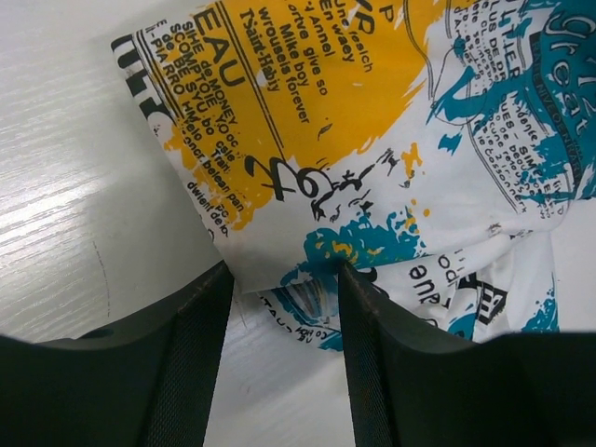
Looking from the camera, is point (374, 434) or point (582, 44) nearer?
point (374, 434)

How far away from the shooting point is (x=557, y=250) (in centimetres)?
24.4

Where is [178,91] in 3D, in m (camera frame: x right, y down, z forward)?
(-0.040, -0.046, 0.123)

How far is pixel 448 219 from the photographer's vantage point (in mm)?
151

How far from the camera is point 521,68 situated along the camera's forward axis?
15.8 cm

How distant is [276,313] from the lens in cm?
15.6

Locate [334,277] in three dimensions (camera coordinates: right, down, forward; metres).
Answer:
(0.015, 0.021, 0.150)

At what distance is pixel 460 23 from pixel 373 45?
0.04 meters

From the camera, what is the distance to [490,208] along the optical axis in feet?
0.51

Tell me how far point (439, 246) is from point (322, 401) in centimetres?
9.9

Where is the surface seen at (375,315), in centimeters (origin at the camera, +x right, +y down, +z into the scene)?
(1.9, 2.2, 9.0)

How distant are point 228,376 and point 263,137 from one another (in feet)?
0.35

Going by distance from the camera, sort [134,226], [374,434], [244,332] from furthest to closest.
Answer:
1. [244,332]
2. [134,226]
3. [374,434]

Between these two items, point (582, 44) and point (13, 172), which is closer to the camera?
point (13, 172)

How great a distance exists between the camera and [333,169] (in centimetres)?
14.1

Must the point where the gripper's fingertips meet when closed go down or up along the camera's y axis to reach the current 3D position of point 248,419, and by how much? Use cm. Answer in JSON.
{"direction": "down", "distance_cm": 7.4}

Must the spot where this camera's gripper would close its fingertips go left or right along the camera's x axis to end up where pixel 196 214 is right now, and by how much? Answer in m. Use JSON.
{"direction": "left", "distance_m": 0.035}

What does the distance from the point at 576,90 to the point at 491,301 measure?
0.359 ft

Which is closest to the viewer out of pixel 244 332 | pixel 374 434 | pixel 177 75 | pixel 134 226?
pixel 374 434

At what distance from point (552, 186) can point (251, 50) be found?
0.475ft

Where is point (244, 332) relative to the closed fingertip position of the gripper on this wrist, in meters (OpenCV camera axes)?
(-0.018, 0.031, 0.015)

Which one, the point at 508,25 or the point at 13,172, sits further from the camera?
the point at 508,25

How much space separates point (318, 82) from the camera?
0.435 feet

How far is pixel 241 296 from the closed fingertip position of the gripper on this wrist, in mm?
27

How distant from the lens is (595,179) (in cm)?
19.1

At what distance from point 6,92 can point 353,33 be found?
12.0cm

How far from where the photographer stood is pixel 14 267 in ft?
0.42
